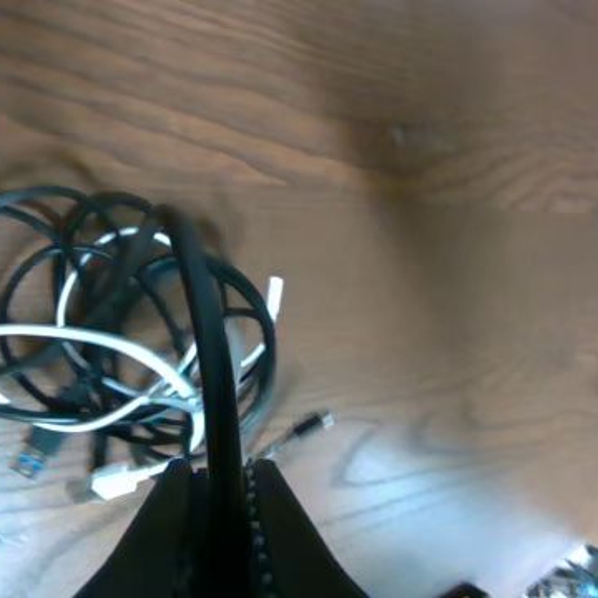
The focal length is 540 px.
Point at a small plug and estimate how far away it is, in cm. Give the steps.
Location: (44, 441)
Edge pixels: (25, 476), (49, 431)
Size in pixels = √((49 - 25)² + (476 - 431)²) = 51 px
Physical size ≈ 2.5 cm
Distance = focal length × physical size / size in pixels = 540 × 2.5 / 51 = 26.5 cm
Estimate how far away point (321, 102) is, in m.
0.35
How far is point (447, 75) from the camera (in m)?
0.42
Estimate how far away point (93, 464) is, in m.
0.29
